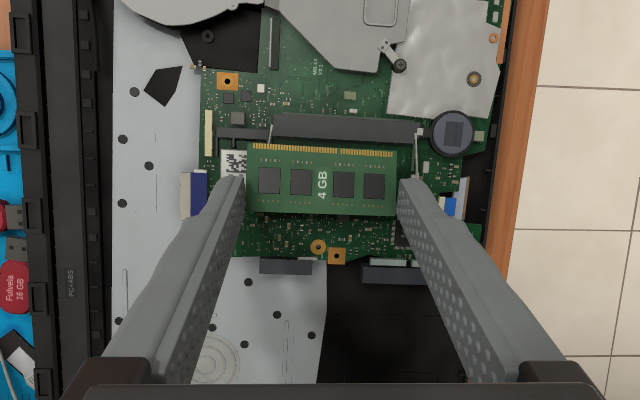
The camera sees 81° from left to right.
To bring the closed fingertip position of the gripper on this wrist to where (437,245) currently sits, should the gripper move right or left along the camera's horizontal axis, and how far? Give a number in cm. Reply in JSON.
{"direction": "right", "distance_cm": 3.6}

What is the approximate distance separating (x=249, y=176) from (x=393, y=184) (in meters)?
0.065

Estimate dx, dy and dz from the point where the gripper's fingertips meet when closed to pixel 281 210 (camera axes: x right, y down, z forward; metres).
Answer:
(-0.018, 0.007, -0.002)

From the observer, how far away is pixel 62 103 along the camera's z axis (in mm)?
176

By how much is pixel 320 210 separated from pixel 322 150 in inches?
1.06

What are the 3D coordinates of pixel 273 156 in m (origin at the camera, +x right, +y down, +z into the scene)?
(-0.021, -0.019, 0.167)

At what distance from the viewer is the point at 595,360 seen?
3.584ft

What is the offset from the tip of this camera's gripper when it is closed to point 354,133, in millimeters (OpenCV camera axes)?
(16, -30, 16)

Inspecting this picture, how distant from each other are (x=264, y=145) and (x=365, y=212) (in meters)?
0.054

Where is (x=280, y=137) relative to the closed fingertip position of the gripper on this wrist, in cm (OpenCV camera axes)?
(-2.0, -2.8, 1.7)

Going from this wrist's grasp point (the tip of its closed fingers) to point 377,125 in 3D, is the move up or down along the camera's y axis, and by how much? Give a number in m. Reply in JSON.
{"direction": "up", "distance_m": 0.034}

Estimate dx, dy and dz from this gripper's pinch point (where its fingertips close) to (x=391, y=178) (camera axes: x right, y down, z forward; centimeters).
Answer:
(3.2, -0.7, 0.4)

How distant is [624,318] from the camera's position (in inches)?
42.39

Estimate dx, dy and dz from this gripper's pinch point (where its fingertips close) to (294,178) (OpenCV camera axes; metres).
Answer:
(-0.012, -0.007, -0.002)

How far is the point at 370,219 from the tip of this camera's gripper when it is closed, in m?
0.039

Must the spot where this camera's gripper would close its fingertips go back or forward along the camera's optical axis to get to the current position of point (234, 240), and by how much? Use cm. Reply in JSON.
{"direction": "back", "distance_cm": 2.5}

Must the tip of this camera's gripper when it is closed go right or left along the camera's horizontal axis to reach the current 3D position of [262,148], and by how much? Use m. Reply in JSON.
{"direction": "left", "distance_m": 0.026}

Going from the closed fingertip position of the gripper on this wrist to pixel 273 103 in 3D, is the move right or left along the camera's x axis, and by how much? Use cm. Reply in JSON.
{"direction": "left", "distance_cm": 2.3}

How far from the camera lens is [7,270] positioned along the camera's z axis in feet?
0.622

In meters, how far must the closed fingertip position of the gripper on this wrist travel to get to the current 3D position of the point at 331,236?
0.035
